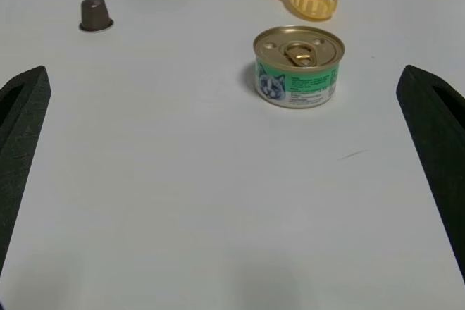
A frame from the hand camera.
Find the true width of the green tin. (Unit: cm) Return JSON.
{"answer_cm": 6.1}
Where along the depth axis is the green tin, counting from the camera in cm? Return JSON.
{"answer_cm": 34.1}
